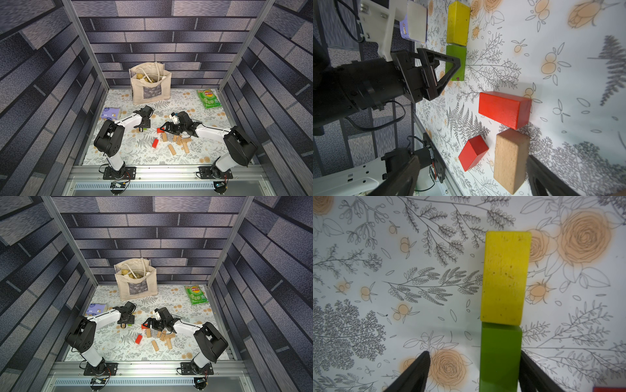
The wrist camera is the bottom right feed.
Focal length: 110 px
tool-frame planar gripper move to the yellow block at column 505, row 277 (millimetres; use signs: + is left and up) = -23, +63
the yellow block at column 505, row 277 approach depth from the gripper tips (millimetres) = 9
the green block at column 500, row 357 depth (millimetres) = 82
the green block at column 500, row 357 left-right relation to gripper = right
